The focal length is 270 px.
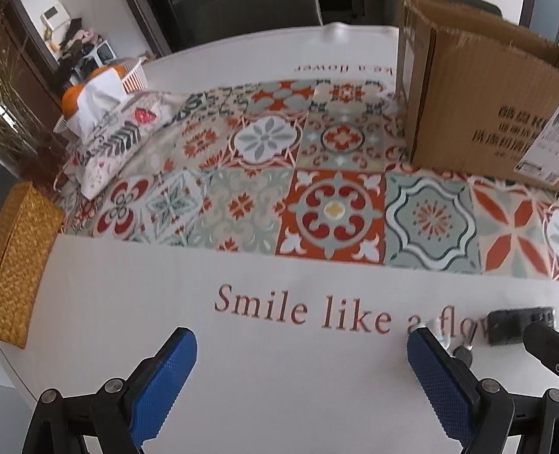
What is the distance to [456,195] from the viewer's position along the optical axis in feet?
0.733

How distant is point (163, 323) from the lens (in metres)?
0.226

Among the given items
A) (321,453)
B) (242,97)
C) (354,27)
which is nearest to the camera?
(321,453)

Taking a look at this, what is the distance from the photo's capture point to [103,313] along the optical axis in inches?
9.79

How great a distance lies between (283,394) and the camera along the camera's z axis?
0.572ft

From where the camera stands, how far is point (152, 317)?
0.232 metres

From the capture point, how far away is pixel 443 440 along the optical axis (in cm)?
12.4

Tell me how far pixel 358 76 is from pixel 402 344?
0.372m

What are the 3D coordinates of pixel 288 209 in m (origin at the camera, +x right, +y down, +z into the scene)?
(0.009, -0.017, 0.255)

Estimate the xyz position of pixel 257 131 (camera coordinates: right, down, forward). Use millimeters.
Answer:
(-30, -122, 326)

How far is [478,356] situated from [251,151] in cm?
31.0

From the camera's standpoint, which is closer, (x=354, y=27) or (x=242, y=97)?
(x=242, y=97)

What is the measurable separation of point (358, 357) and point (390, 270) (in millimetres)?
75

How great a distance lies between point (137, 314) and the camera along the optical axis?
0.778 feet

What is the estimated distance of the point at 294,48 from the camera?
454mm

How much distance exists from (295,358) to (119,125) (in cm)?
39.4

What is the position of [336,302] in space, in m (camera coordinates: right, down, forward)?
(0.045, 0.059, 0.202)

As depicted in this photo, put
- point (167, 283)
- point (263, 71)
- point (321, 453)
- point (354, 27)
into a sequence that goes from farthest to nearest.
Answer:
point (354, 27) → point (263, 71) → point (167, 283) → point (321, 453)

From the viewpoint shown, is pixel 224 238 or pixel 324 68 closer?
pixel 224 238

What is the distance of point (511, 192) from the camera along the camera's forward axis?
0.210 metres

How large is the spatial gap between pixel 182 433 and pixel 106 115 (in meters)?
0.433

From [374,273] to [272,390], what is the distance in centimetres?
12.4
